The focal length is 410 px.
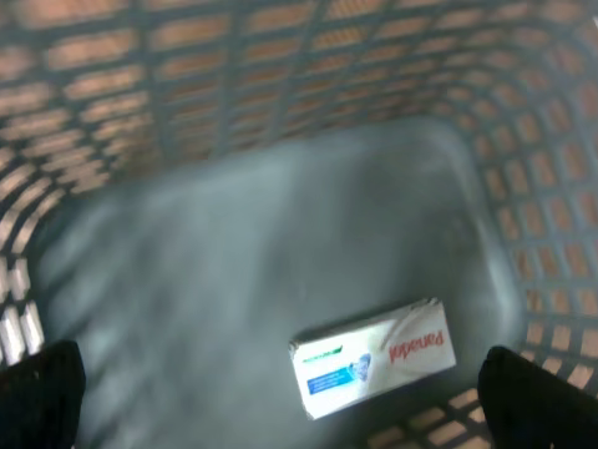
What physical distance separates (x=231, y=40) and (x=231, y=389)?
0.775ft

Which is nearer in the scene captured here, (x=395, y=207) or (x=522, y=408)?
(x=522, y=408)

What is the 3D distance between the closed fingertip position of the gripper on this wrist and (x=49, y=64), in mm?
135

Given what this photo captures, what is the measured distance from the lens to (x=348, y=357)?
303 mm

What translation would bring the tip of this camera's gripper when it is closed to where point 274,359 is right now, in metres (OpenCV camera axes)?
(-0.015, 0.068, 0.209)

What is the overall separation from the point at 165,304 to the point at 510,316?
0.286 metres

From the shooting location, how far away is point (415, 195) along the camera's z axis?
0.352 m

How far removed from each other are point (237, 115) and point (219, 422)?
215 millimetres

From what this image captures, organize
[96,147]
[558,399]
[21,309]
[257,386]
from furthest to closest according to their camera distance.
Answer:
[257,386] → [21,309] → [96,147] → [558,399]

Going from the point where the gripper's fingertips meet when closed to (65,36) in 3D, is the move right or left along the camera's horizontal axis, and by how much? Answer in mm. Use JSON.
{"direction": "left", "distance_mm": 76}

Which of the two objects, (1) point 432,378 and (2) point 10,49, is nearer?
(2) point 10,49

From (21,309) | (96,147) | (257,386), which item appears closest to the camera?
(96,147)

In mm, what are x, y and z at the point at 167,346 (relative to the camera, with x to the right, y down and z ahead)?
(-94, 87, 287)

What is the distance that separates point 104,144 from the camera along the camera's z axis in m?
0.214

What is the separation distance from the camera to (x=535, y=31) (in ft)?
0.801

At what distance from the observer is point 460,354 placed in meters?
0.337

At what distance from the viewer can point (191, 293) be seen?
11.64 inches

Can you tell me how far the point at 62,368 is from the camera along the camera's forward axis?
0.081 metres

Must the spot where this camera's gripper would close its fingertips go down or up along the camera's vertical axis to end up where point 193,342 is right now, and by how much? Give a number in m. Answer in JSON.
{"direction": "down", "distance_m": 0.052}

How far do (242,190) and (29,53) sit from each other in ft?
0.616

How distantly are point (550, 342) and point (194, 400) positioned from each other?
11.01 inches

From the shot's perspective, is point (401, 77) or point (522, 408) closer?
point (522, 408)

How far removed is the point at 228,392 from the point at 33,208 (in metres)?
0.181

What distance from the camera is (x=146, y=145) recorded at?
232 millimetres

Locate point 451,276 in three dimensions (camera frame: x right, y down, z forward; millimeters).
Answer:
(131, 44, 350)

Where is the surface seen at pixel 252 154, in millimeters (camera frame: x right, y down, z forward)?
(-36, -54, 312)

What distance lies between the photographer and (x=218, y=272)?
303mm
